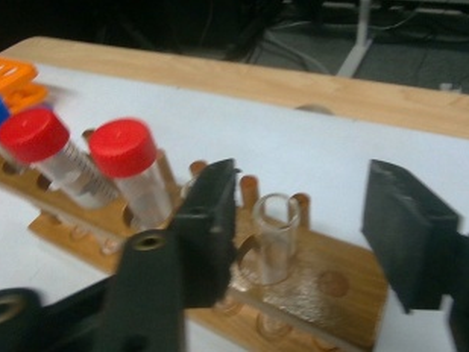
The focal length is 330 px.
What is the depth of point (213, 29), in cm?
152.3
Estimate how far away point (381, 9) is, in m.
1.903
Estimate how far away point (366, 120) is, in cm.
33.4
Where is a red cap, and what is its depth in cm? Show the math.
Pixel: (32, 135)
Endpoints: (11, 153), (55, 116)
Apparent size = √((55 - 11)² + (153 - 116)²) = 57 px
Real size ≈ 2.0 cm
Depth = focal length · real size / apparent size = 330 · 2.0 / 57 = 11.6 cm
